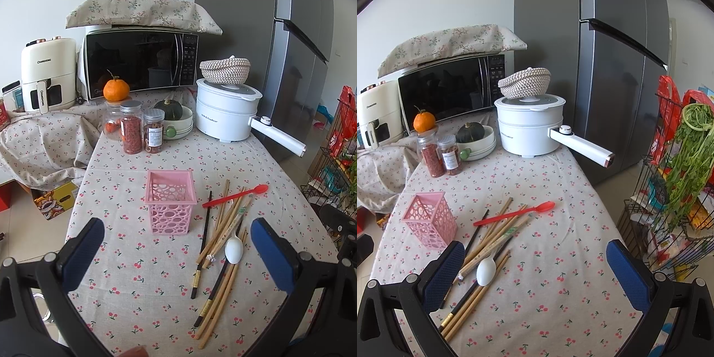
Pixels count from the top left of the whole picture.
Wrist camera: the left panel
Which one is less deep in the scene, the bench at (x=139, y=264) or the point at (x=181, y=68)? bench at (x=139, y=264)
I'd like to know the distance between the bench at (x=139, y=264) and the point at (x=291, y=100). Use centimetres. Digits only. 87.7
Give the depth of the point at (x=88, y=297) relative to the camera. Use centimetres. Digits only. 20.6
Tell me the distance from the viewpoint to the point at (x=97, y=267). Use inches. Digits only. 9.9
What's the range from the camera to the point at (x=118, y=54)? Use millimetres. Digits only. 457
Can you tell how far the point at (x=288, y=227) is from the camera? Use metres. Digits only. 0.331
